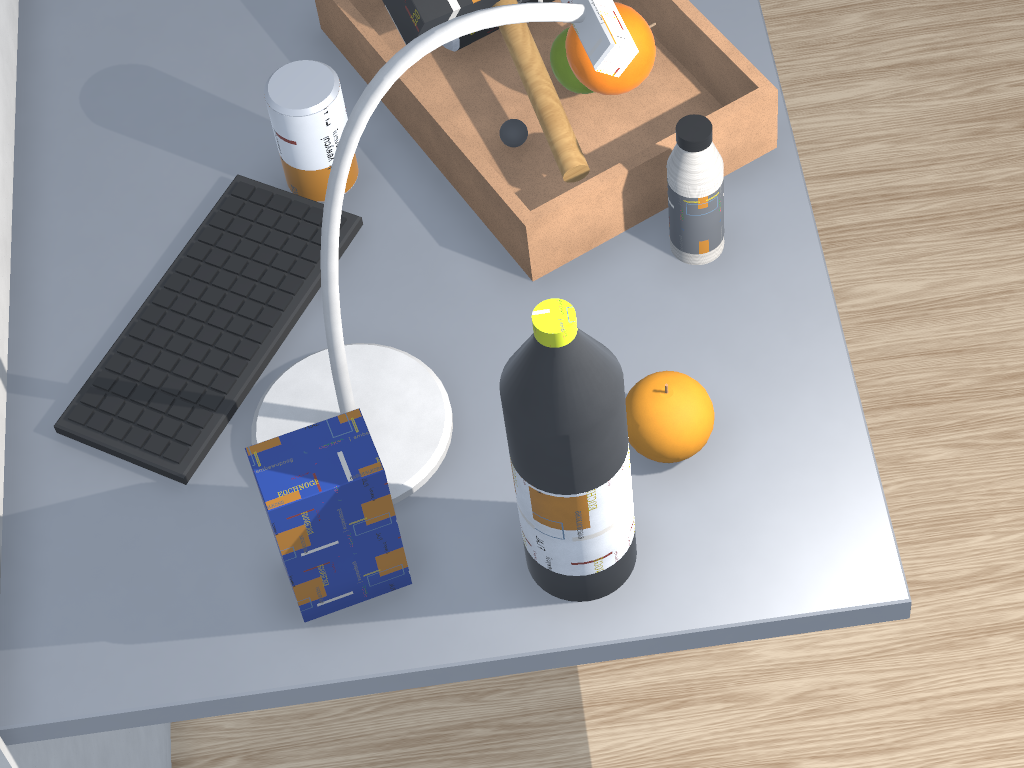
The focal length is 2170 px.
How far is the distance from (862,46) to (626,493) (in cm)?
145.1

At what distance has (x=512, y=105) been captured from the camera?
2.001m

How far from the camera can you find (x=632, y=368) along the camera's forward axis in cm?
182.0

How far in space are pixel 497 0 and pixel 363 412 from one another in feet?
1.361

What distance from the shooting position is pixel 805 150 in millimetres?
2811

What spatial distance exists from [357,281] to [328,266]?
27.7cm

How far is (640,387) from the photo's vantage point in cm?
173.2

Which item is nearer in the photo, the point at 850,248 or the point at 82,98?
the point at 82,98

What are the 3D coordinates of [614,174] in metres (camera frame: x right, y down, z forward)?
(0.087, -0.178, 1.847)

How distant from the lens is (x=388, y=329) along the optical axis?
1.866 meters

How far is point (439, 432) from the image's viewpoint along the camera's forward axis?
5.831 feet

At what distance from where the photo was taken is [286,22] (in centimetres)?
209.3

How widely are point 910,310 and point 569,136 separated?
34.87 inches

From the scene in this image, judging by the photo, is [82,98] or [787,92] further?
[787,92]

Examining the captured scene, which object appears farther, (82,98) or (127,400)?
(82,98)

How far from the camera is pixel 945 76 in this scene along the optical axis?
286.5 cm

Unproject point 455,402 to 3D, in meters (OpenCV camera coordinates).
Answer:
(-0.047, 0.015, 1.816)

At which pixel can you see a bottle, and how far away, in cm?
(570, 457), 153.0 cm
